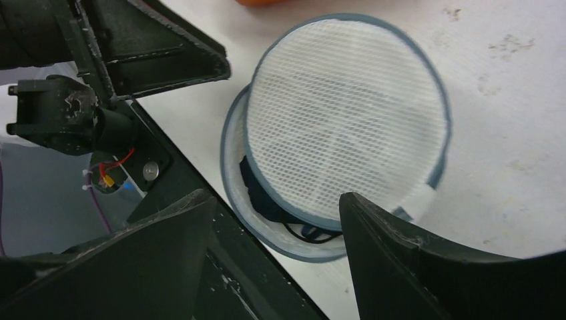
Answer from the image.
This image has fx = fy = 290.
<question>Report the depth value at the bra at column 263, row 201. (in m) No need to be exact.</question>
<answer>The bra at column 263, row 201 sits about 0.25 m away.</answer>
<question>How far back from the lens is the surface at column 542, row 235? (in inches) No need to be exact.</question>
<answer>11 in, roughly.</answer>
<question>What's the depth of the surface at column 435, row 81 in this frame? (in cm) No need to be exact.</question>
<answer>The depth is 20 cm.</answer>
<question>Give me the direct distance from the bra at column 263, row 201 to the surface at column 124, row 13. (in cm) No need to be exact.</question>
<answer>roughly 17 cm</answer>
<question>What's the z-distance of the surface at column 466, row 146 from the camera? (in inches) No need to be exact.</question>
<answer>Its depth is about 12 in.</answer>
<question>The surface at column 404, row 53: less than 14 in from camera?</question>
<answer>Yes.</answer>
